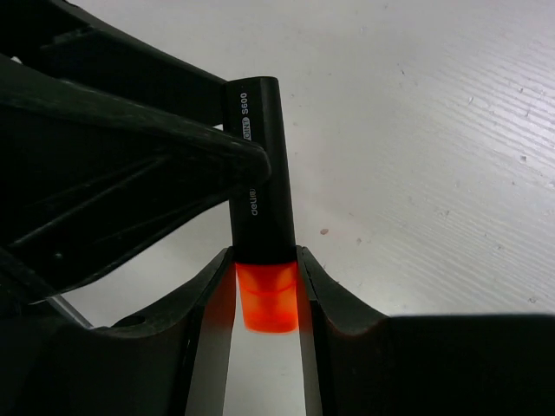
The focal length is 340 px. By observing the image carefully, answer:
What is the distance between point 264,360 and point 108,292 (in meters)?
0.165

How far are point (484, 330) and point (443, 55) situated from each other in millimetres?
218

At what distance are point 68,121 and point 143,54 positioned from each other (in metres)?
0.063

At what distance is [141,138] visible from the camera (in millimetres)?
97

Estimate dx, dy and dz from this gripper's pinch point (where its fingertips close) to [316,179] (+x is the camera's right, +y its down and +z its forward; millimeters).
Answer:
(31, -41, 91)

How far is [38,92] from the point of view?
0.081 m

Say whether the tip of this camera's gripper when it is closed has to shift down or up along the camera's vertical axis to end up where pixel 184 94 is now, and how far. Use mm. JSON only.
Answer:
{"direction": "up", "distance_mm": 70}

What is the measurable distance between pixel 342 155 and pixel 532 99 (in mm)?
110

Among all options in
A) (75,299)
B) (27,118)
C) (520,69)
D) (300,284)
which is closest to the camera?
(27,118)

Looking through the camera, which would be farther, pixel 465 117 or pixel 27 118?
pixel 465 117

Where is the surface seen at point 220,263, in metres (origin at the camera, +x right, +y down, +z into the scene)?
(-0.020, 0.019, 0.120)

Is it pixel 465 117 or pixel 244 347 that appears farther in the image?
pixel 244 347

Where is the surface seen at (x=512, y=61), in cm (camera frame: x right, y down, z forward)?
(13.3, -8.5, 19.3)

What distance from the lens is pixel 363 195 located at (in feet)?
0.751

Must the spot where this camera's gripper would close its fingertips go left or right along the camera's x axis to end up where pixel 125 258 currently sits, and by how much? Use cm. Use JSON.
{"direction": "left", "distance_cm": 4.5}

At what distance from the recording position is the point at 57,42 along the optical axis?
0.126m

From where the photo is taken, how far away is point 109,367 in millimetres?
42

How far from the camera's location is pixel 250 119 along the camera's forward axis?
0.130 meters

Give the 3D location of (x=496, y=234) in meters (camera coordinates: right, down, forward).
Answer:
(0.129, 0.014, 0.202)

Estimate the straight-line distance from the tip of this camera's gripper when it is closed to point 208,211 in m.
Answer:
0.136

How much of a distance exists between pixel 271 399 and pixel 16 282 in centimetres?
22.2

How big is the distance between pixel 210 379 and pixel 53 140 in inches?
2.88

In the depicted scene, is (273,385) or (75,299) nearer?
(273,385)

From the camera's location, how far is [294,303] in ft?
0.477

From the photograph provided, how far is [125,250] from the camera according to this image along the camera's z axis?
0.110 metres

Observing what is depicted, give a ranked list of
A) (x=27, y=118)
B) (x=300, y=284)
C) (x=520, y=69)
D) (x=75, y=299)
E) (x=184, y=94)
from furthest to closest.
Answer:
(x=75, y=299) > (x=520, y=69) > (x=184, y=94) > (x=300, y=284) > (x=27, y=118)

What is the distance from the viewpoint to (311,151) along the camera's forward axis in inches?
9.45
